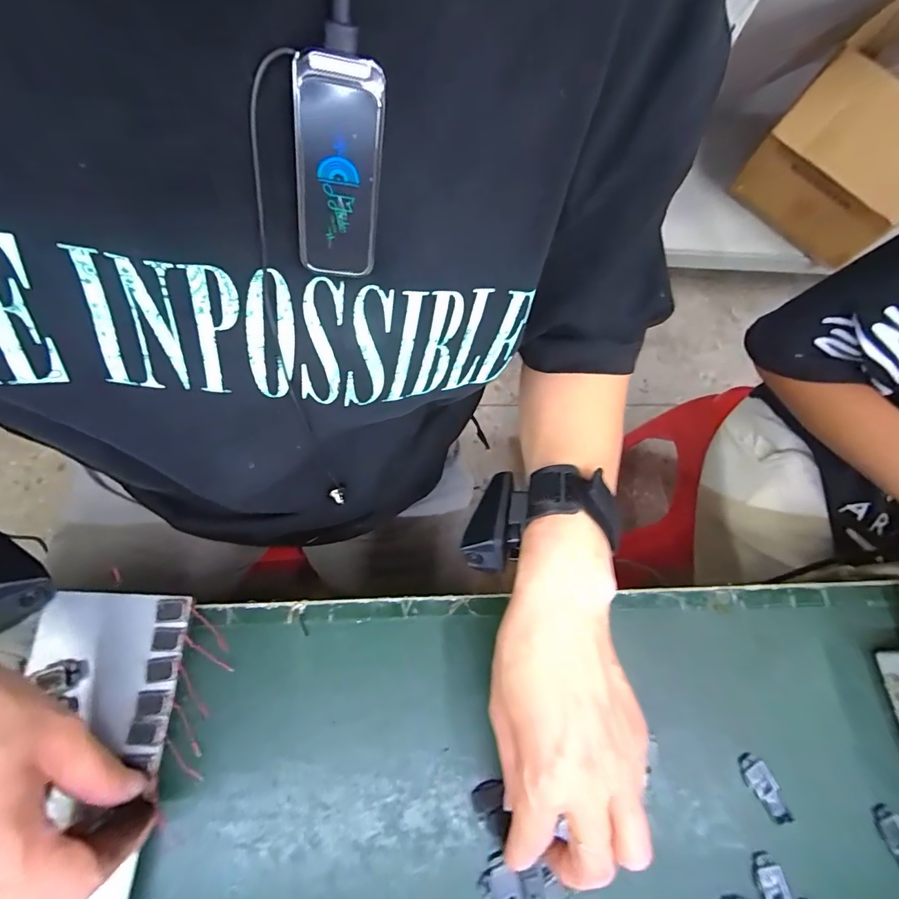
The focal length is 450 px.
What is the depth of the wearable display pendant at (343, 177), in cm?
15.4
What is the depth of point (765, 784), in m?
0.28
